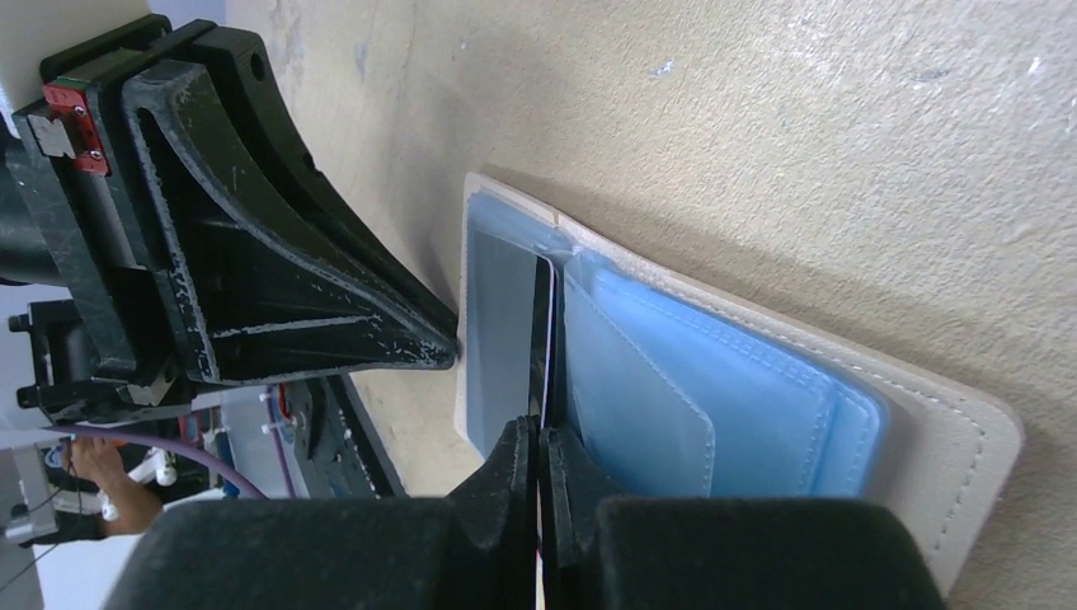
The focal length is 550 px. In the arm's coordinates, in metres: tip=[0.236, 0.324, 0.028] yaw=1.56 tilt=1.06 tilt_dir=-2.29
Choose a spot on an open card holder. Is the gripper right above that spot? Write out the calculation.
Open card holder: at (940, 432)
Where the gripper would land: (567, 403)
Error right in the image ≈ 0.085 m
Error up in the image ≈ 0.020 m (as if seen from straight overhead; perspective puts the point's pixel below the landing spot)
Image right, in the arm's axes = (cos(yaw), sin(yaw)) = (cos(1.56), sin(1.56)) = (0.011, 1.000)
Image up, in the arm's axes = (-sin(yaw), cos(yaw)) = (-1.000, 0.011)
Move = error right × image right + error up × image up = 0.085 × (0.011, 1.000) + 0.020 × (-1.000, 0.011) = (-0.019, 0.085) m
Target = tip + move = (0.236, 0.324) + (-0.019, 0.085) = (0.217, 0.409) m
Length of the move = √((-0.019)² + 0.085²) = 0.087 m
Lined up (within 0.02 m)? 0.087 ≥ 0.02, so no
